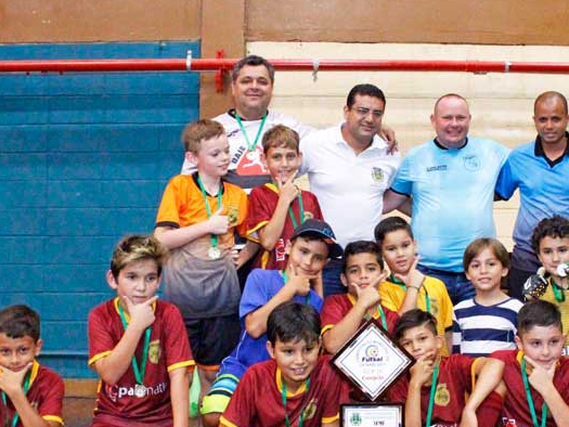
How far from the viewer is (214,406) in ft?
11.3

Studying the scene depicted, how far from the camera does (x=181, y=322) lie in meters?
3.45

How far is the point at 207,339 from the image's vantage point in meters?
3.82

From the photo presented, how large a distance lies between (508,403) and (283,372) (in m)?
0.95

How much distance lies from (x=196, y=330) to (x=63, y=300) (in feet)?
9.44

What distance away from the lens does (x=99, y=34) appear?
256 inches

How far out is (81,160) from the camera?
6.43 m

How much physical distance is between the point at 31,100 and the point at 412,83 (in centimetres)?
298

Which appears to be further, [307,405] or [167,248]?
[167,248]

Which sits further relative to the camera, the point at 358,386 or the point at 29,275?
the point at 29,275

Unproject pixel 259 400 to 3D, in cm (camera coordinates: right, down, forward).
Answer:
(-9, 71, 300)

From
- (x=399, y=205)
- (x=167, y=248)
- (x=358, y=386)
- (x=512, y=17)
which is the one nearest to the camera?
(x=358, y=386)

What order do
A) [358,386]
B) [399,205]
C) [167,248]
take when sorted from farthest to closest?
1. [399,205]
2. [167,248]
3. [358,386]

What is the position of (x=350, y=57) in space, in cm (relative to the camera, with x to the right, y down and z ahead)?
(52, -120, 626)

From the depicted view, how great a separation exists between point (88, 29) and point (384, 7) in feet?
7.64

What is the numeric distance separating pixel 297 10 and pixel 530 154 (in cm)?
274

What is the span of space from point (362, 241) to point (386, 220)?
8.5 inches

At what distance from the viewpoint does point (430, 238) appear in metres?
4.09

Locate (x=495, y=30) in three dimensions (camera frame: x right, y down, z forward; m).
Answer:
(1.66, -1.43, 6.25)

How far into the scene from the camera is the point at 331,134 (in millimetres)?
4325

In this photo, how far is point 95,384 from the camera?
6304 mm

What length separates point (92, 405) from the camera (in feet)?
19.6
